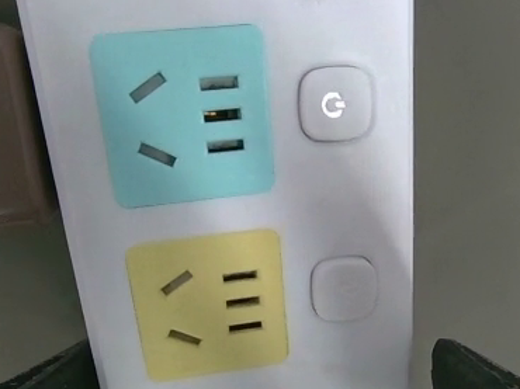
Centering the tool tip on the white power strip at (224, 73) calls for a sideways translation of 0.008 m left.
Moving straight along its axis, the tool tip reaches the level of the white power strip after 0.022 m.
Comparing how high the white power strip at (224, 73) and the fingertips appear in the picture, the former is higher.
